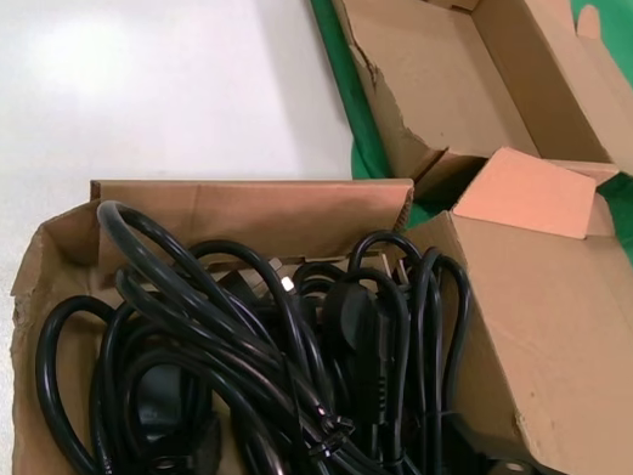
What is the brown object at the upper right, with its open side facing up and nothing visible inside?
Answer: An empty cardboard box
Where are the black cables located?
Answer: Inside an open cardboard box
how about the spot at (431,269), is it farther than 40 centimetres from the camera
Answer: No.
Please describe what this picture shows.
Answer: The picture shows an open cardboard box filled with bundled black cables, with another open cardboard box behind it, on a white surface with some green material visible.
